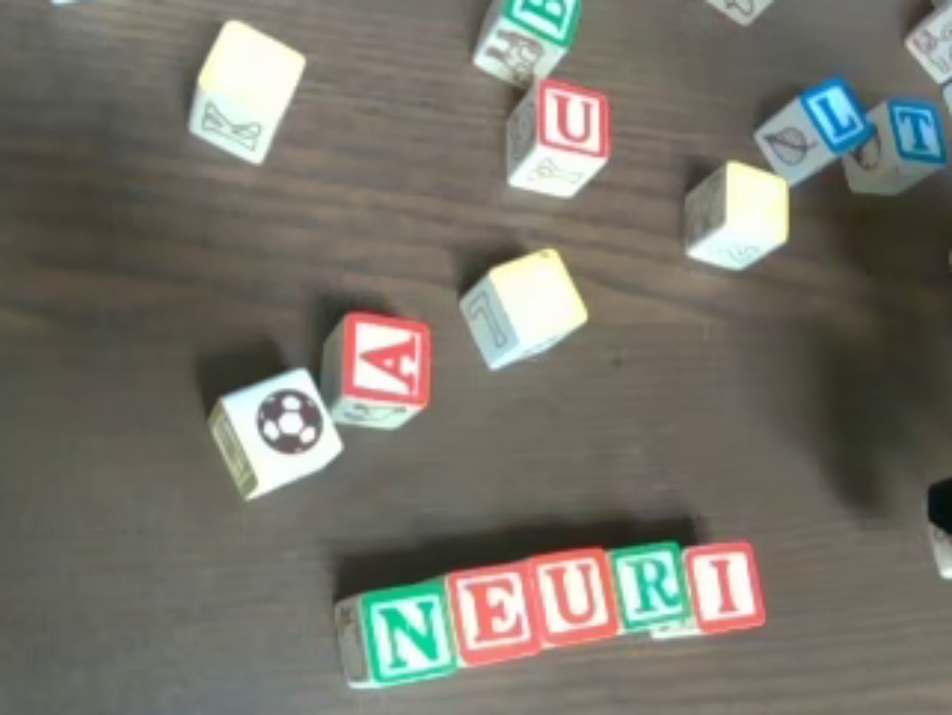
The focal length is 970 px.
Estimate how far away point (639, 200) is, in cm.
40.7
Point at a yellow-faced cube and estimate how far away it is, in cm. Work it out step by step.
Position in the image: (736, 200)
Edges: (736, 164), (736, 268)
Size in the image = 268 − 164 = 104 px
Actual size ≈ 4.2 cm
Depth = focal length × actual size ÷ size in the image = 970 × 4.2 ÷ 104 = 39.2 cm
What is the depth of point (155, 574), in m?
0.310
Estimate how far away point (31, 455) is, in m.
0.305
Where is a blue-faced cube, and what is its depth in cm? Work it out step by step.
Position in the image: (903, 155)
Edges: (875, 108), (912, 183)
Size in the image = √((912 − 875)² + (183 − 108)²) = 84 px
Actual size ≈ 3.8 cm
Depth = focal length × actual size ÷ size in the image = 970 × 3.8 ÷ 84 = 43.9 cm
